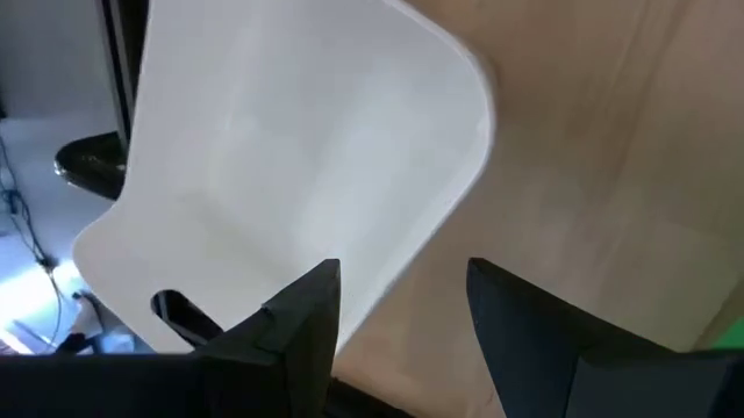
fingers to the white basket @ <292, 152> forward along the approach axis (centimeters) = 11.0
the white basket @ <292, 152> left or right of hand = left
